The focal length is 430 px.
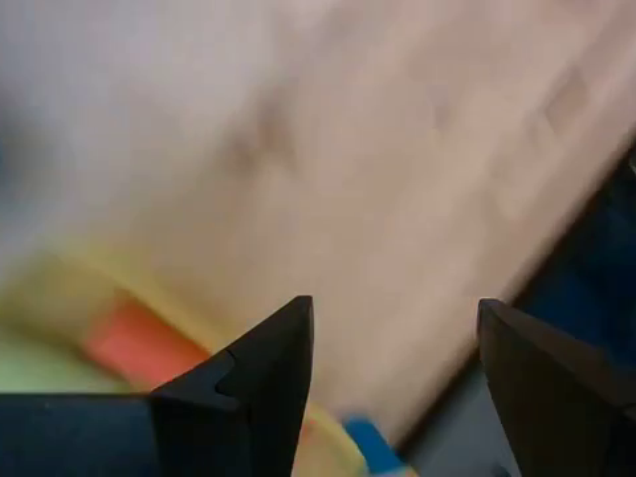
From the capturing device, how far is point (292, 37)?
229mm

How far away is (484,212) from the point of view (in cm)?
30.1

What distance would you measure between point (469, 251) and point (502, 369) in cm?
22.9

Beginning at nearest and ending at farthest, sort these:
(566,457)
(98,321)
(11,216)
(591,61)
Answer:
(566,457) < (11,216) < (98,321) < (591,61)

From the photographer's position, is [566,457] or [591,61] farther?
[591,61]

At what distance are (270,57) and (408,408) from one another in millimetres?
254

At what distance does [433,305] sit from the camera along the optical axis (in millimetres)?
301

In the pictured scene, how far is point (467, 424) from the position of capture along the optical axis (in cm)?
33.4

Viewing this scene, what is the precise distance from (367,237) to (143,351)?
0.141m

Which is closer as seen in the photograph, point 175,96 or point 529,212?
point 175,96

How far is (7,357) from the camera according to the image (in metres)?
0.206

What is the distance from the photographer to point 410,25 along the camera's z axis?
0.824ft

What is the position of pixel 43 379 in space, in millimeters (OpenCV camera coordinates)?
(-124, 64, 200)

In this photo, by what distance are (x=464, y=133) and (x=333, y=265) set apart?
0.410 ft

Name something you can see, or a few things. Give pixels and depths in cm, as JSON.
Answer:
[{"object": "orange block", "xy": [141, 342], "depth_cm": 20.4}]

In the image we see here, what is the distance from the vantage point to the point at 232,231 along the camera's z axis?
0.787 ft

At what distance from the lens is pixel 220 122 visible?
22.6 cm

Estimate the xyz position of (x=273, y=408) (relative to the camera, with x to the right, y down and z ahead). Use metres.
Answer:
(-0.007, 0.028, 0.071)
